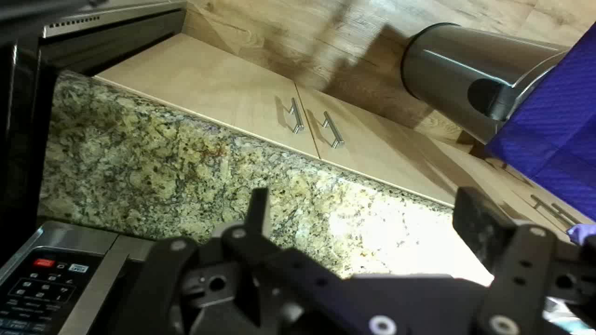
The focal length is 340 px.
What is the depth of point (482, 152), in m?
1.54
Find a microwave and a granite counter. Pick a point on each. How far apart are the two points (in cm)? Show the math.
Microwave: pixel (84, 239), depth ≈ 48.7 cm
Granite counter: pixel (195, 158), depth ≈ 50.3 cm
Offset in the image plane ≈ 19.3 cm
Depth offset = 50.3 - 48.7 = 1.6 cm
Total distance = √(offset in the image plane² + depth offset²) = √(19.3² + 1.6²) = 19.4 cm
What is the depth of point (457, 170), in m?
1.05
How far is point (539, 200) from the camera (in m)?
1.20
